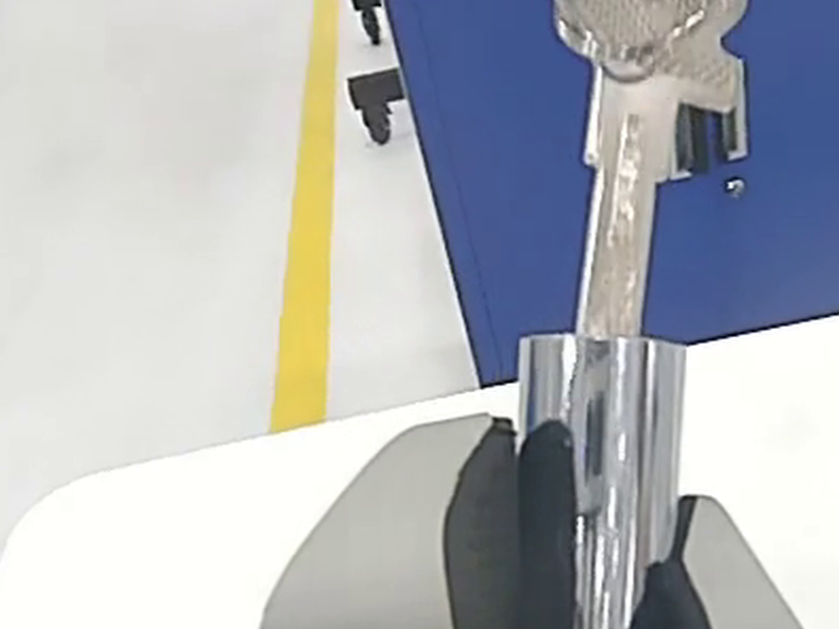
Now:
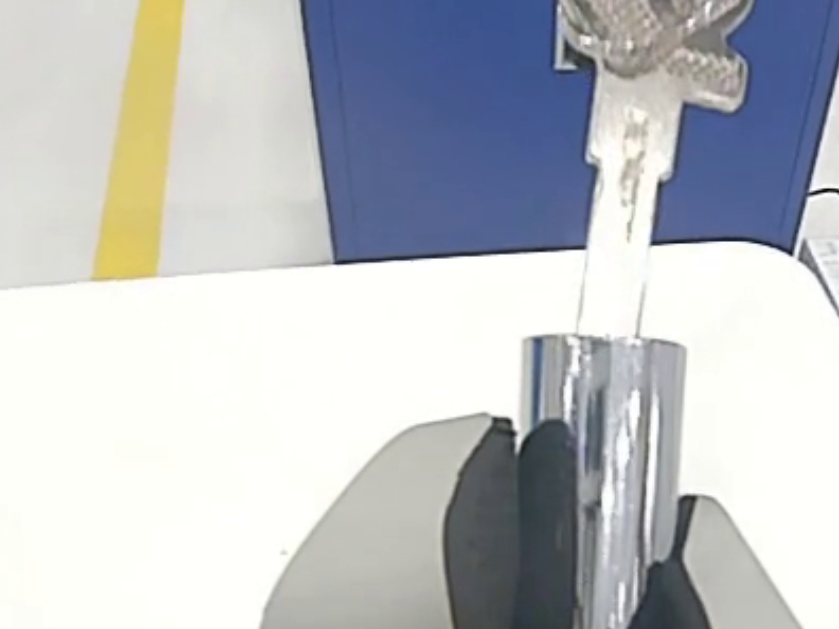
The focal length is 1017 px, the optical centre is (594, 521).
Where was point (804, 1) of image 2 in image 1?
out of view
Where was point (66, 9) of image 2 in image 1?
[231, 207]
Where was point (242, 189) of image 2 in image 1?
[396, 342]
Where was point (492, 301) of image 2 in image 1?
hidden
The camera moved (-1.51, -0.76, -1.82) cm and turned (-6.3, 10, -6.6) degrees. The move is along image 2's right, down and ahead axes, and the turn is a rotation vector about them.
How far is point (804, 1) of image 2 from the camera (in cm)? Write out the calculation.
In image 1: out of view, so can't triangulate
Estimated depth ≈ 112.9 cm
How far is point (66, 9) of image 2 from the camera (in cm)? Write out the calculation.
In image 1: (231, 207)
Lens distortion: too large to triangulate
Estimated depth ≈ 215.6 cm
